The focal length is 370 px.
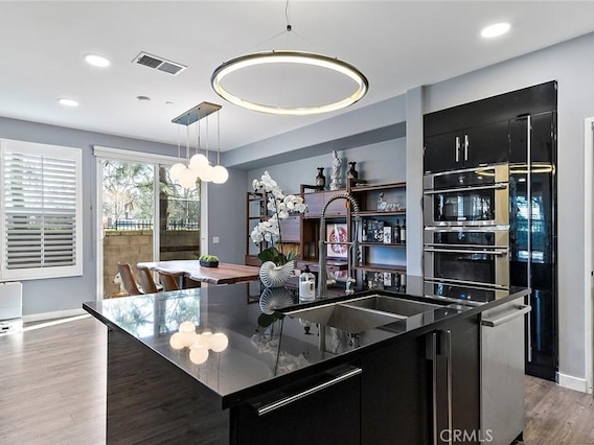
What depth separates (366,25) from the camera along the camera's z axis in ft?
9.19

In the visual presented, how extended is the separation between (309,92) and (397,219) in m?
2.04

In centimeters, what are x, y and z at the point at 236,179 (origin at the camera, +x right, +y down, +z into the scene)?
(-123, -88, 749)

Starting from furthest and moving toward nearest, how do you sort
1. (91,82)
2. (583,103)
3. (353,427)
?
(91,82) > (583,103) > (353,427)

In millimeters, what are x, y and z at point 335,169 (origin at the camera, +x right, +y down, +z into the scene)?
(562, -780, 5456)

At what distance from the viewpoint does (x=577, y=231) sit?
9.75 ft

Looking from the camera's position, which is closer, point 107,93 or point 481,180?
point 481,180

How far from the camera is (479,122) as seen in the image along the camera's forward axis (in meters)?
3.54

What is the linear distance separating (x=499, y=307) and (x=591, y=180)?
171 centimetres

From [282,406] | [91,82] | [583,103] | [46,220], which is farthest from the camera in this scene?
[46,220]

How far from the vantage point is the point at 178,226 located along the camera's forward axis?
674 cm

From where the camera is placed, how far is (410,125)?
13.3 feet

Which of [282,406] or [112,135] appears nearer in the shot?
[282,406]

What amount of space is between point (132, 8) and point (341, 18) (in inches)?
58.1

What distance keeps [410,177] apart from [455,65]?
115 centimetres

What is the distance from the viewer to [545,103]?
10.3 ft

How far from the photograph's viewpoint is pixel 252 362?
3.35 ft

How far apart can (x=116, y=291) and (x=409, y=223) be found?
481 centimetres

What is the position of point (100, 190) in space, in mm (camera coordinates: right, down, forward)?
(-3112, -505, 5786)

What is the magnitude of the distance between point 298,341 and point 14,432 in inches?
90.0

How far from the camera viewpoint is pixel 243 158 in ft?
22.1

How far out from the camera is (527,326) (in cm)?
319

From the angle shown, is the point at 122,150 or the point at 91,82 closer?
the point at 91,82
